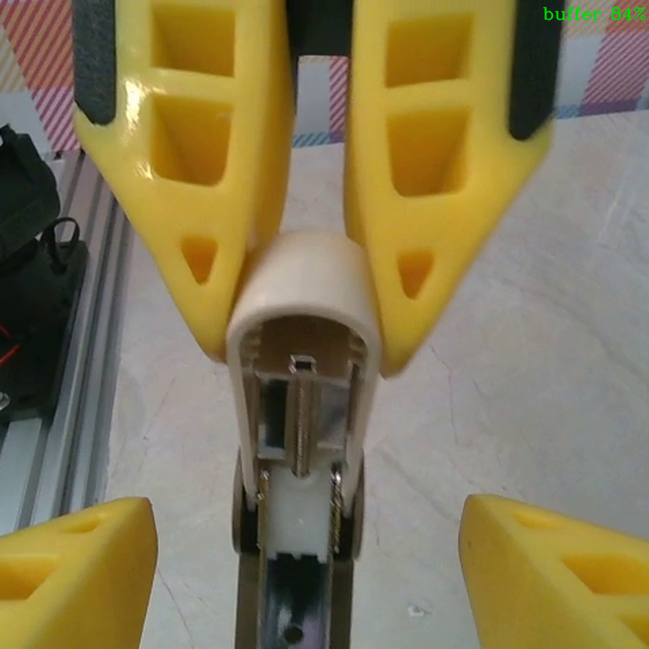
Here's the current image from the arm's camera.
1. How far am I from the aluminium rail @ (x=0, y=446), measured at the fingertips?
about 32.2 centimetres
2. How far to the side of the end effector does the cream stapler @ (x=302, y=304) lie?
0.1 centimetres left
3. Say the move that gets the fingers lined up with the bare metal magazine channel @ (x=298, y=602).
0.1 centimetres left / 2.4 centimetres down
